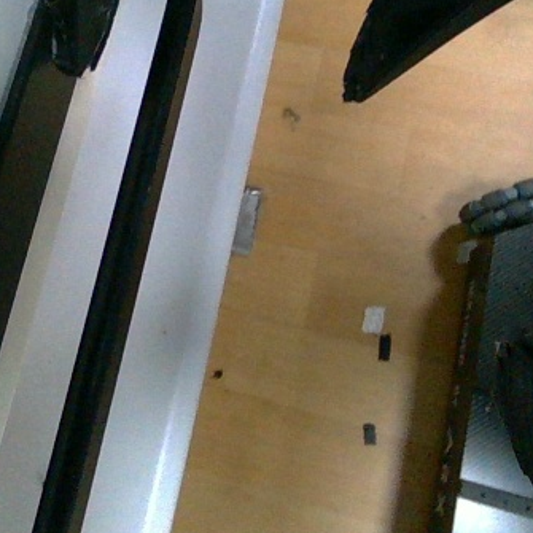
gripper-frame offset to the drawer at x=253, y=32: 32 mm right; 25 mm down; 239 mm forward
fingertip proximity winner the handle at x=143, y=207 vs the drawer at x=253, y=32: handle
